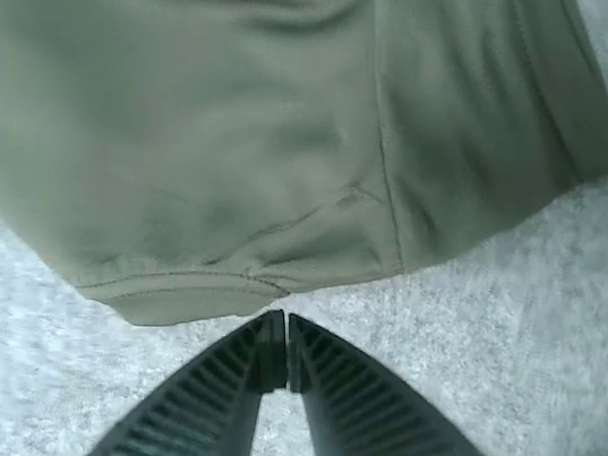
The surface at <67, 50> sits 0.208 m from the camera.
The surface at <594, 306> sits 0.194 m from the camera.
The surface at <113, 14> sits 0.216 m from the camera.
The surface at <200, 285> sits 0.204 m from the camera.
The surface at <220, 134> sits 0.211 m from the camera.
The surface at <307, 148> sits 0.204 m from the camera.
